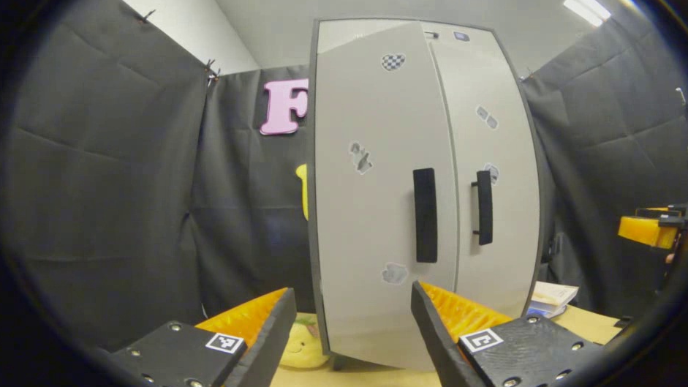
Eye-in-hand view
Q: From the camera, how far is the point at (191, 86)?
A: 20.7 cm
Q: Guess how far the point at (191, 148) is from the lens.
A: 21.5 cm
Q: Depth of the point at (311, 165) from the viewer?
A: 12.3 cm
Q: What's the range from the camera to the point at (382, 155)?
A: 11.1 cm
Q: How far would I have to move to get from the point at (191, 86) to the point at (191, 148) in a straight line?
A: 8.9 cm
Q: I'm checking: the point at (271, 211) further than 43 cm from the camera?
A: nope
